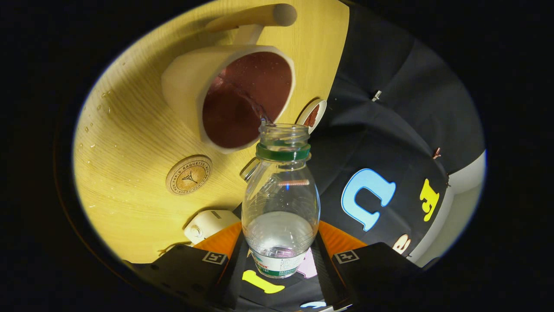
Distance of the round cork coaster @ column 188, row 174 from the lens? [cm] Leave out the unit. 19.1
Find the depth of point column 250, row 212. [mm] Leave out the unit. 86
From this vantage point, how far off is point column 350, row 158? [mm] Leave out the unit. 704
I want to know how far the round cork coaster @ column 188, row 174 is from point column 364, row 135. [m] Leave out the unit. 0.905
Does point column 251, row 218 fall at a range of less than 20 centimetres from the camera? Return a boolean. true
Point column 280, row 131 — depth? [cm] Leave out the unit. 7.4
